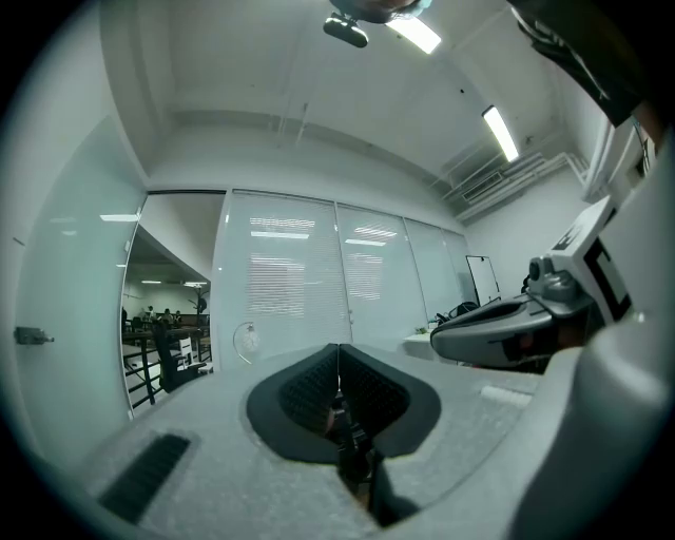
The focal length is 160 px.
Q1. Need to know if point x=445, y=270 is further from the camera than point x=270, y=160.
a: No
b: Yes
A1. b

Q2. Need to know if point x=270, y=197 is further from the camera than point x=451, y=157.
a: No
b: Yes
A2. a

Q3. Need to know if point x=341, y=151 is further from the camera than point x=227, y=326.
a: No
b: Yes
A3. b

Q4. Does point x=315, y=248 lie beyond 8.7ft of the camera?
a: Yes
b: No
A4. b

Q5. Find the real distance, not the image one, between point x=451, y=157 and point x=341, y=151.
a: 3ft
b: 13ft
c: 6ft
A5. c

